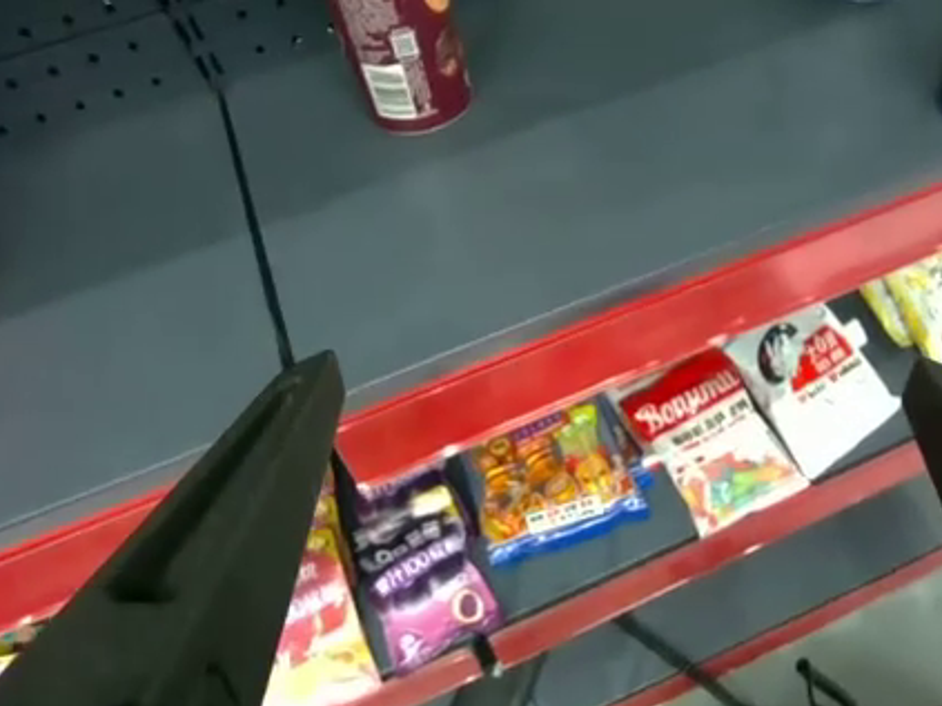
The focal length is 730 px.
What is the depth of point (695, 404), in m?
0.755
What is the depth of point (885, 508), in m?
1.139
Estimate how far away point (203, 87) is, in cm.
49.4
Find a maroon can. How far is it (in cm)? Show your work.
Position in the image: (404, 47)
Edge pixels: (357, 73), (460, 42)
Apparent size = sqrt((460 - 357)^2 + (73 - 42)^2) = 108 px
Real size ≈ 6.0 cm
Distance from the camera = focal length * real size / apparent size = 730 * 6.0 / 108 = 40.6 cm
